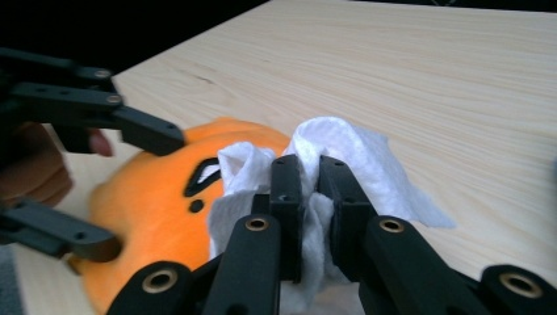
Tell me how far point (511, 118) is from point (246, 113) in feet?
0.813

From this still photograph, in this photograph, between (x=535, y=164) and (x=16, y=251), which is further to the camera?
(x=16, y=251)

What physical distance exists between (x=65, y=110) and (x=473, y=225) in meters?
0.246

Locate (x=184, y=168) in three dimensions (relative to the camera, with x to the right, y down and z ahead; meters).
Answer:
(-0.045, 0.005, 0.137)

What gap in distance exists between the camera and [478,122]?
24.4 cm

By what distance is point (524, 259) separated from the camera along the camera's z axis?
0.522 feet

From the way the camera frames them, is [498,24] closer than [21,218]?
No

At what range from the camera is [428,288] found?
0.048 meters

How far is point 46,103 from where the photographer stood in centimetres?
14.4

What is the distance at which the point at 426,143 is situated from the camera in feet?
0.778

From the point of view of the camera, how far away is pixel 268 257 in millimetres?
56

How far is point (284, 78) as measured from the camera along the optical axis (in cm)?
36.6

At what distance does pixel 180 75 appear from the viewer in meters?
0.435

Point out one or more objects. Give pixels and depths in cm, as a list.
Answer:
- crumpled white wipe (355, 151): 10.7 cm

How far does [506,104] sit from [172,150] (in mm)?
283

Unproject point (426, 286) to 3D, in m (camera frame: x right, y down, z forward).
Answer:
(0.025, 0.022, 0.048)

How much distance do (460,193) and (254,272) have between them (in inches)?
7.69

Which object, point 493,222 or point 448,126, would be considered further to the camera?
point 448,126
